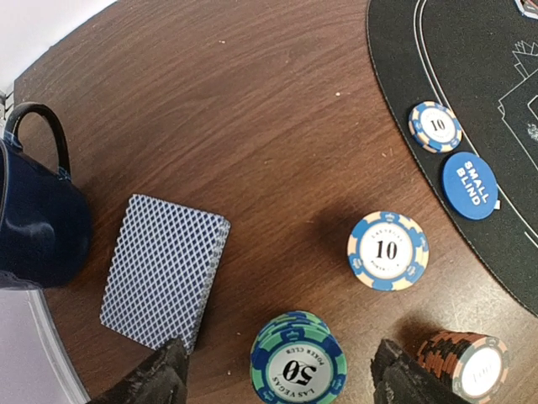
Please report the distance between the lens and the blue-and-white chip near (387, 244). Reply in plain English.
About 13.3 cm from the camera.
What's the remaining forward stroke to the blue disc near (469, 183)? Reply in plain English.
Roughly 9.4 cm.
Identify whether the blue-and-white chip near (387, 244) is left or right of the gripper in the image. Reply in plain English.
The answer is right.
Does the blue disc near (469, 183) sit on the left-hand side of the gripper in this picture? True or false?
false
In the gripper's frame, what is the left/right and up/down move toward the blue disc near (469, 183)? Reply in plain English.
Move the gripper 13.0 cm to the right and 3.7 cm up.
